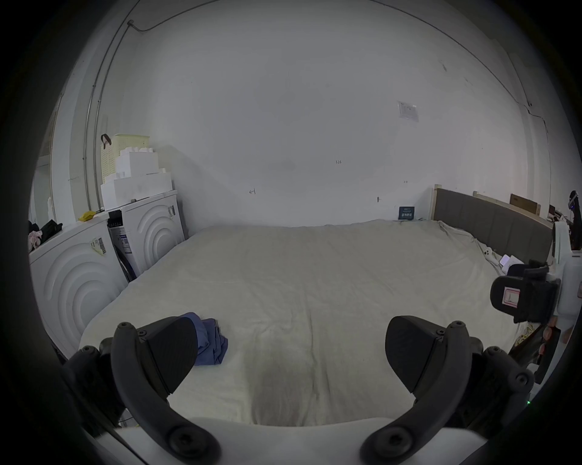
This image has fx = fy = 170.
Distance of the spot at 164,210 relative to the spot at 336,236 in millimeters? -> 1157
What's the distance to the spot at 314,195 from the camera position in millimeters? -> 1253
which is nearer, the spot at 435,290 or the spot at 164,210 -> spot at 435,290
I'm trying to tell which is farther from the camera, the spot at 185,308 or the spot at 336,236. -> spot at 336,236
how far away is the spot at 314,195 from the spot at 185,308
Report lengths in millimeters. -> 1086
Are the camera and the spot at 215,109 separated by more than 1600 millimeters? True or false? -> False.
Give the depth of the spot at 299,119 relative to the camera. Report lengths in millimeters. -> 1063
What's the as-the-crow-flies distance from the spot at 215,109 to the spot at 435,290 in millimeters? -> 1685
